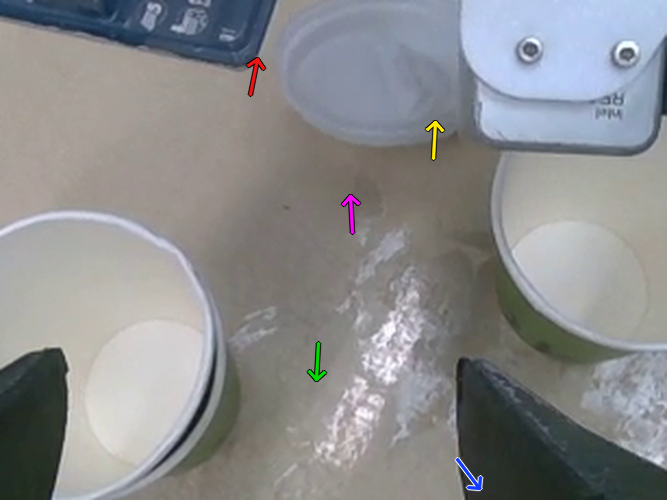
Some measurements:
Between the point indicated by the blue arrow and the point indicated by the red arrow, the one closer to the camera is the point indicated by the blue arrow.
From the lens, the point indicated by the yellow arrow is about 37 cm away.
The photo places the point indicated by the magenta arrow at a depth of 38 cm.
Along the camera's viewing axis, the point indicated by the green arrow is 36 cm out.
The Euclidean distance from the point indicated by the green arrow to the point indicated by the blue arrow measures 23 cm.
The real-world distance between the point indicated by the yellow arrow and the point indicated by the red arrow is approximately 10 cm.
